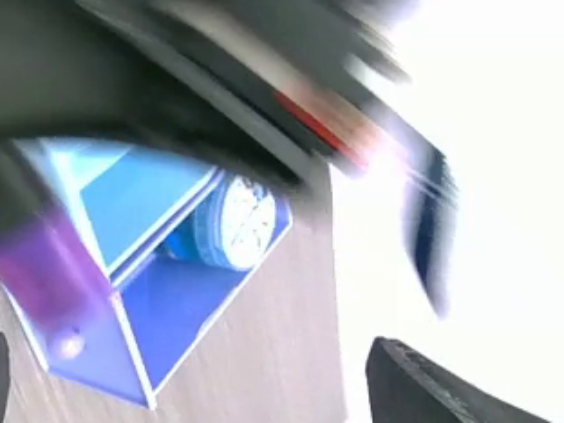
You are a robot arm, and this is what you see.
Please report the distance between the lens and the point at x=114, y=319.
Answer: Around 307 mm.
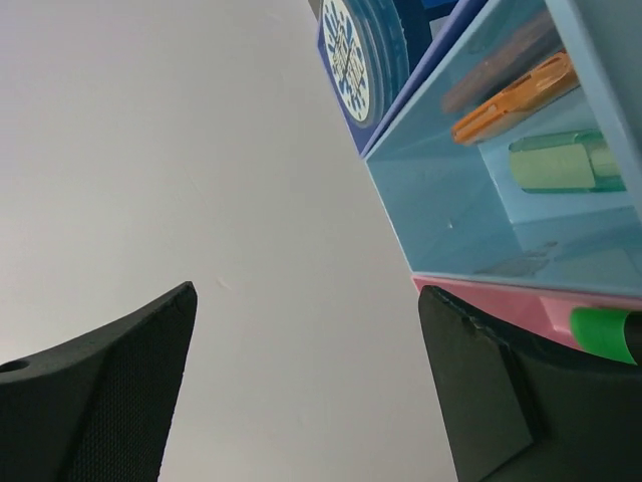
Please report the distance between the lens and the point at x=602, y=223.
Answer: Around 147 mm.
